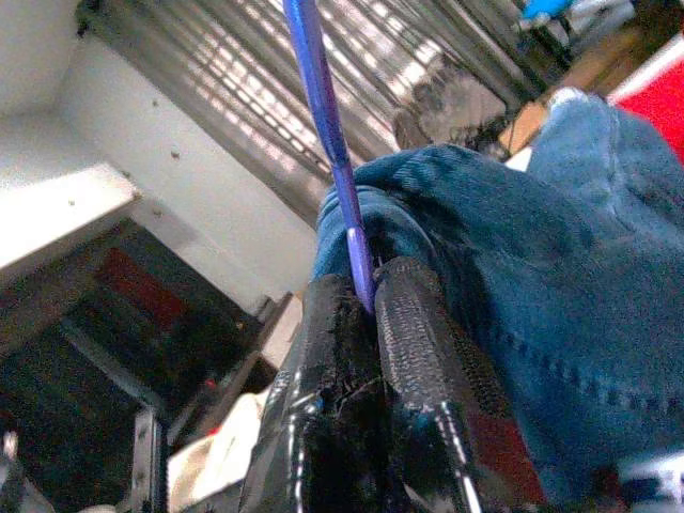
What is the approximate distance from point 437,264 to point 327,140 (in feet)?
0.187

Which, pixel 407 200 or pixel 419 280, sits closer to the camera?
pixel 419 280

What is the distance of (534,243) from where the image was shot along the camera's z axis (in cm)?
13.6

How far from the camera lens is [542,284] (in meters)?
0.129

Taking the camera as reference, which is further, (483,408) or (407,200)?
(407,200)

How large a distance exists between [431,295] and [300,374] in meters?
0.027

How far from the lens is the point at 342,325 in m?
0.072

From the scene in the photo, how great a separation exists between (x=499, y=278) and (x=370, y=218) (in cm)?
4.7

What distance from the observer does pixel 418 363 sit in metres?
0.061

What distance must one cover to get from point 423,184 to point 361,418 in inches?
3.75

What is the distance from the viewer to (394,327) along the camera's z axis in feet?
0.226

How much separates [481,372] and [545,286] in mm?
79

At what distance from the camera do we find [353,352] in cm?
6.7

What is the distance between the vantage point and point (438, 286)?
79 millimetres

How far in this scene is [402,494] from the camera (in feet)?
0.192

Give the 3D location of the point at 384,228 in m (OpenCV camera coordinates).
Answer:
(0.011, -0.006, 0.112)

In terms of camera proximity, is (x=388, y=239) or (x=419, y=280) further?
(x=388, y=239)

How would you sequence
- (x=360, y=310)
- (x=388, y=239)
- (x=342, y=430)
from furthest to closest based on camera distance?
(x=388, y=239) > (x=360, y=310) > (x=342, y=430)

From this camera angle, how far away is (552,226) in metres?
0.139

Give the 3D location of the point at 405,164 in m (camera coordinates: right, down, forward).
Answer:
(0.020, -0.029, 0.143)

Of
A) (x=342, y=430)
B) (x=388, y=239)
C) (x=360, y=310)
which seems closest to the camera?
(x=342, y=430)

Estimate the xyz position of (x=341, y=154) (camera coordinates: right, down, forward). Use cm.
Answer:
(0.0, -1.8, 8.0)
